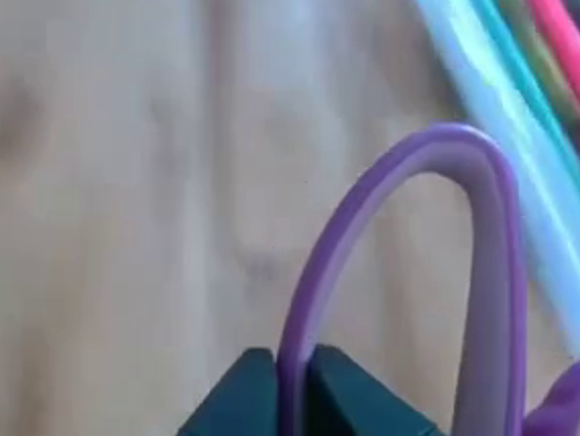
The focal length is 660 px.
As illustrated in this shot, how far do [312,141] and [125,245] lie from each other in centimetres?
6.8

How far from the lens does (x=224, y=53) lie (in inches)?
9.23

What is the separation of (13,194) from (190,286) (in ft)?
0.211

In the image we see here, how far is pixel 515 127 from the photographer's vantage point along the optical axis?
20.3 cm

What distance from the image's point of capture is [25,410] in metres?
0.156

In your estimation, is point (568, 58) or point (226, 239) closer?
point (226, 239)

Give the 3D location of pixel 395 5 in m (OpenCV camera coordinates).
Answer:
(0.038, -0.078, 0.253)

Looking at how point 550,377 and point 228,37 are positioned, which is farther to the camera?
point 228,37

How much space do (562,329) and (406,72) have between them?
0.101 metres

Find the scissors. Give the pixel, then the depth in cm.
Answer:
(485, 331), 12.1 cm

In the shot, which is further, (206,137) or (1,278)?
(206,137)

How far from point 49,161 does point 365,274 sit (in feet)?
0.337

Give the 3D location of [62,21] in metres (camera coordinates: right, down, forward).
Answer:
(-0.085, -0.073, 0.242)

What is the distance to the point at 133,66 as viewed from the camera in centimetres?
22.9

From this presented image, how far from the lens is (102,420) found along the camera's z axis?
0.156 metres

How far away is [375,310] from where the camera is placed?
178 millimetres

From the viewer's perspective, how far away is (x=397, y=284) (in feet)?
0.601

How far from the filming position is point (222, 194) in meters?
0.198
